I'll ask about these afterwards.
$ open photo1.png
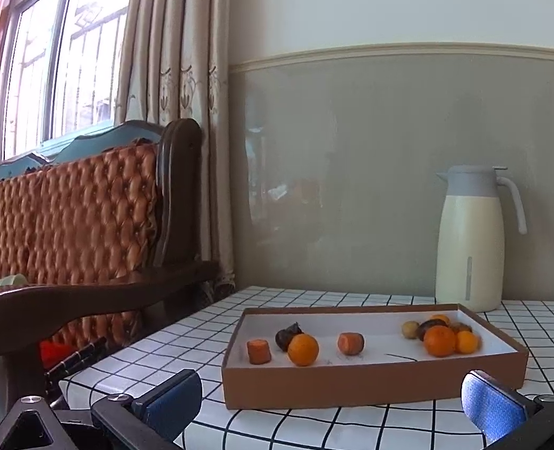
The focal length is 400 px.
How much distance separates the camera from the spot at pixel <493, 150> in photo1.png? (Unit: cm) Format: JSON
{"estimate_cm": 75.9}
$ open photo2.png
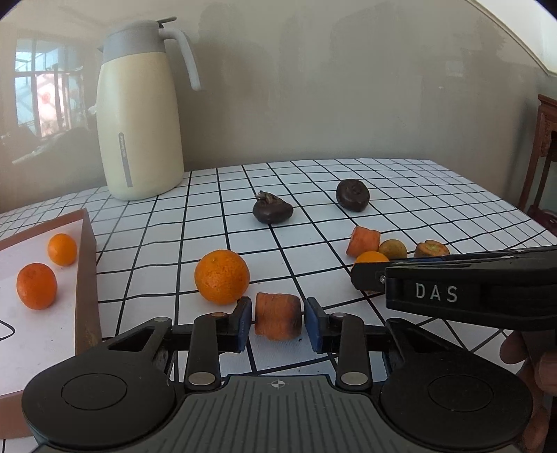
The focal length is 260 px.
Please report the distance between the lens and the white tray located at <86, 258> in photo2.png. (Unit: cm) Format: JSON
{"estimate_cm": 17.9}
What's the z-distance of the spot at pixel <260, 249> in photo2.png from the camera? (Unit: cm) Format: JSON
{"estimate_cm": 24.6}
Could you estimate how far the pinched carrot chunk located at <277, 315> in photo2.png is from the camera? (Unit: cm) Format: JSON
{"estimate_cm": 13.4}
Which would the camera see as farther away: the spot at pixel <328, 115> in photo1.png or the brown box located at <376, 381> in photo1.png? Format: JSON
{"estimate": "spot at pixel <328, 115> in photo1.png"}
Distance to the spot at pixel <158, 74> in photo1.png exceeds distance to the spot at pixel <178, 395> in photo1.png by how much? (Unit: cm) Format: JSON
{"estimate_cm": 87.1}
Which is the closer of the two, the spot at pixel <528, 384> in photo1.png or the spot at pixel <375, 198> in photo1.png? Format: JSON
{"estimate": "spot at pixel <528, 384> in photo1.png"}
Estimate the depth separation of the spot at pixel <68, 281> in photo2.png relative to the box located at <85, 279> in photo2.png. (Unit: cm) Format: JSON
{"estimate_cm": 3.2}
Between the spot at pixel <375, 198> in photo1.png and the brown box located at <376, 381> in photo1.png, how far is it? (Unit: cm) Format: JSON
{"estimate_cm": 55.8}
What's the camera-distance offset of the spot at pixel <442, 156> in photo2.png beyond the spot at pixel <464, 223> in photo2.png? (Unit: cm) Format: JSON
{"estimate_cm": 31.3}
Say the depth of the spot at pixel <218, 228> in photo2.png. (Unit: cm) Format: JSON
{"estimate_cm": 28.0}
